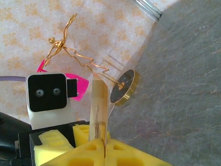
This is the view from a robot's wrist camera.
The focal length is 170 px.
The 3D distance between the spot at pixel (x=196, y=24) and the spot at pixel (x=212, y=68) comes to 0.200 meters.
Seen from the camera, the spot at pixel (x=198, y=155) lies at a depth of 0.284 meters.
The photo places the spot at pixel (x=196, y=24) at a depth of 0.499 meters.
